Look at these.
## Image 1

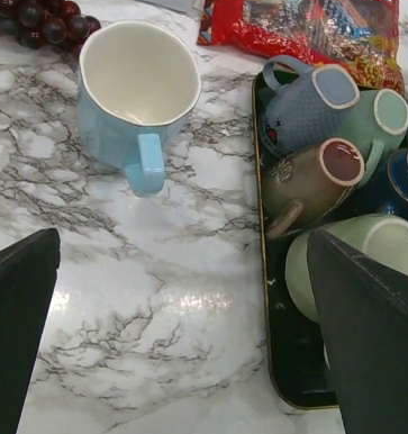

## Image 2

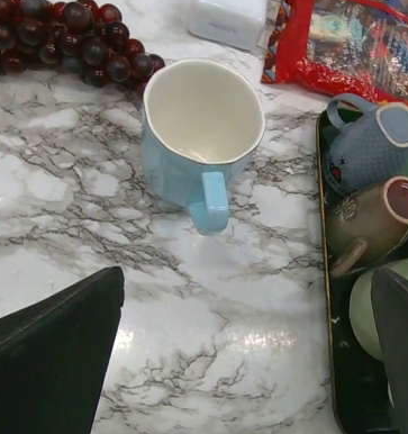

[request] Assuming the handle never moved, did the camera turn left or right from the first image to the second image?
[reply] Left.
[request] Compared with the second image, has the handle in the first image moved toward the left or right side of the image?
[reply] Left.
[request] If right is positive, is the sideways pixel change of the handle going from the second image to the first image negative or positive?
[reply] Negative.
